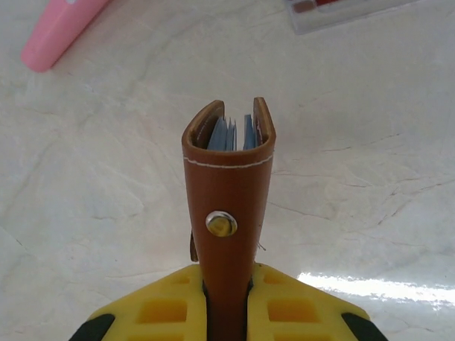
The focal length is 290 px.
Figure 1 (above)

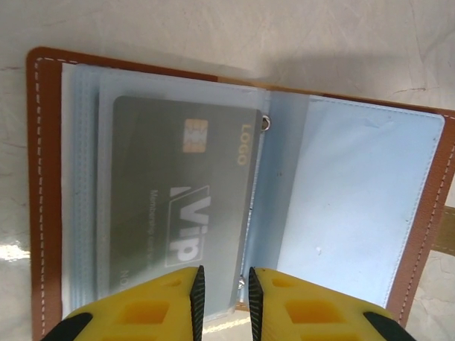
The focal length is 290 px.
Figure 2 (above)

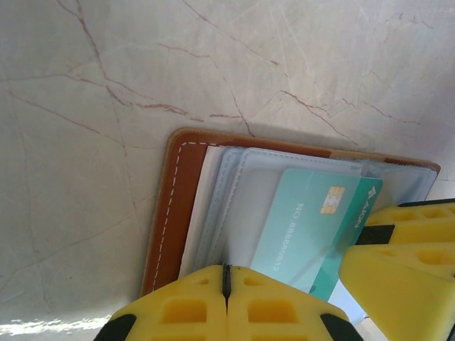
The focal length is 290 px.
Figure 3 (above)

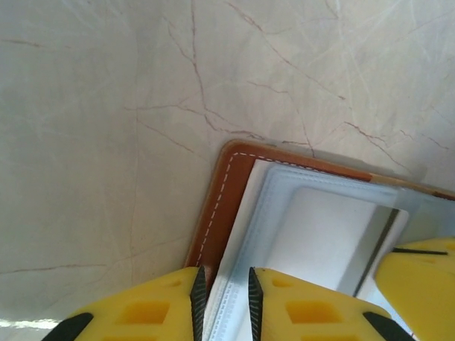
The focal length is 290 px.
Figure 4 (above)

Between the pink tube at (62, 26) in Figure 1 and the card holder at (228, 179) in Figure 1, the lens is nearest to the card holder.
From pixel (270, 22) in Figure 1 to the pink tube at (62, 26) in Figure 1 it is 15 centimeters.
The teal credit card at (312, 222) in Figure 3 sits 10 centimeters from the camera.
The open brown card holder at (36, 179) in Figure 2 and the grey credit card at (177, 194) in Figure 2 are 4 centimeters apart.
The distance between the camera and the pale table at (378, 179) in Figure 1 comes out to 17 centimeters.
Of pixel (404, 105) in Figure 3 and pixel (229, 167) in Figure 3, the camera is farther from pixel (404, 105) in Figure 3.
